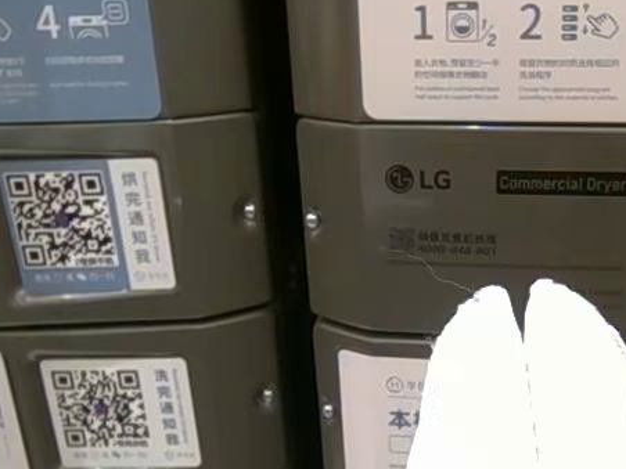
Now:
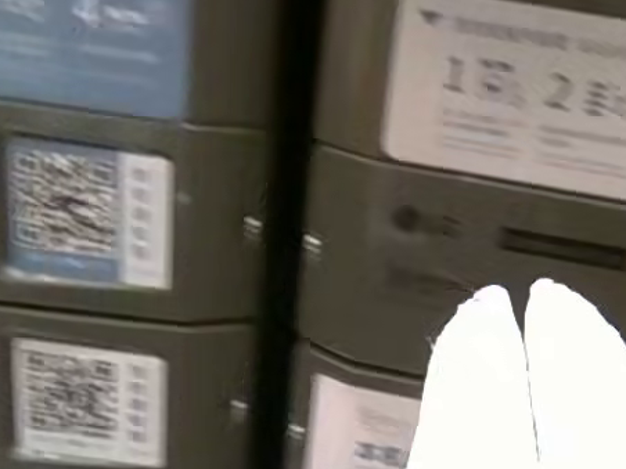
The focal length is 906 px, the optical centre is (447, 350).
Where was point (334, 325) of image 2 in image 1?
[345, 299]
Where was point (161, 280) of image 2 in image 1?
[169, 280]
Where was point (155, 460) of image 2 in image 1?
[194, 459]
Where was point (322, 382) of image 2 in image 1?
[343, 357]
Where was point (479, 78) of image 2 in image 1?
[448, 21]
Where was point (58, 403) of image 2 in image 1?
[91, 418]
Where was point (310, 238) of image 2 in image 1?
[308, 214]
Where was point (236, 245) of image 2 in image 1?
[236, 233]
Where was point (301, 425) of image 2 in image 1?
[331, 403]
